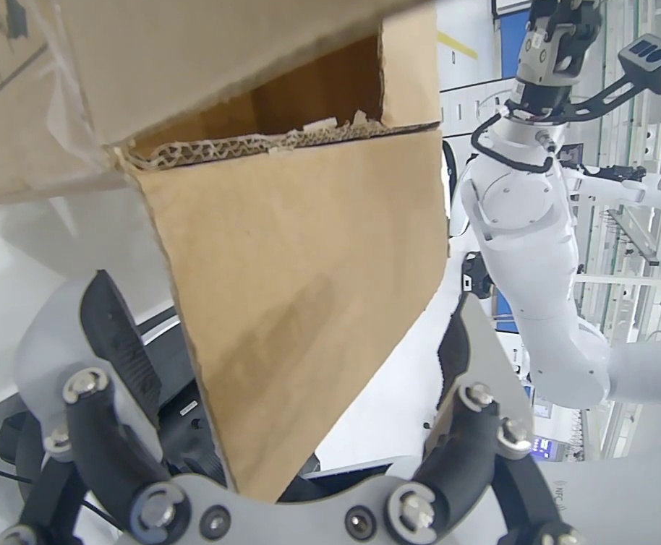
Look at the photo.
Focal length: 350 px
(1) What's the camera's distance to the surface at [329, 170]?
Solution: The depth is 15.5 cm.
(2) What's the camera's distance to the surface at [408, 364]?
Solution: The depth is 310.6 cm.
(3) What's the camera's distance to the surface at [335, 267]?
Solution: The depth is 16.1 cm.
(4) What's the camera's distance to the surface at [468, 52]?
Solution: The depth is 426.6 cm.
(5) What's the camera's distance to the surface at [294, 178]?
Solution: The depth is 13.6 cm.
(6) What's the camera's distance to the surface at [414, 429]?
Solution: The depth is 330.1 cm.
